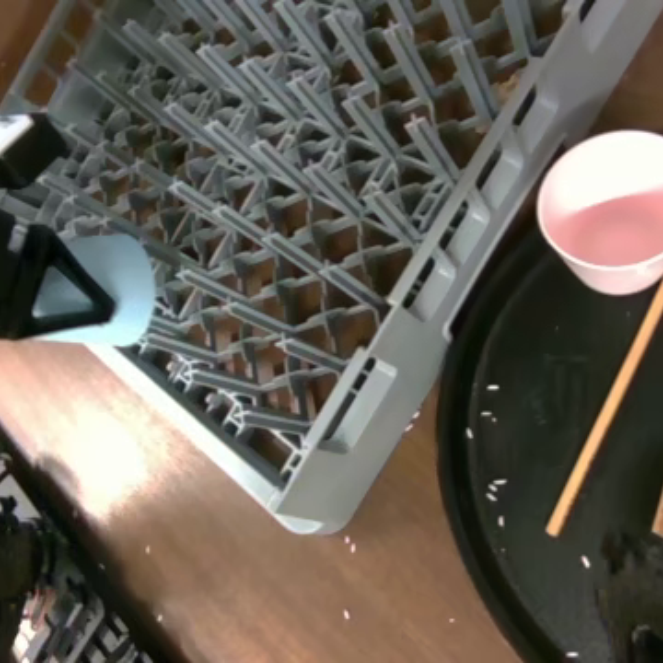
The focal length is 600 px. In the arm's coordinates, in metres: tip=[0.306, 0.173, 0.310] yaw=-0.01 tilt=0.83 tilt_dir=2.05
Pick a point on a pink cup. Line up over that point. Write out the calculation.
Pink cup: at (623, 209)
Spot straight below the gripper: (545, 516)
Offset right in the image: about 0.063 m
Offset up in the image: about 0.164 m
Image right, in the arm's axes = (cos(yaw), sin(yaw)) = (cos(-0.01), sin(-0.01)) = (1.000, -0.010)
Image up, in the arm's axes = (-sin(yaw), cos(yaw)) = (0.010, 1.000)
Move = offset right * image right + offset up * image up = 0.063 * (1.000, -0.010) + 0.164 * (0.010, 1.000) = (0.065, 0.163) m
New position = tip + move = (0.306, 0.173) + (0.065, 0.163) = (0.371, 0.336) m
Length of the move = sqrt(0.065^2 + 0.163^2) = 0.175 m
Lined up before the move (within 0.02 m)? 0.175 >= 0.02, so no
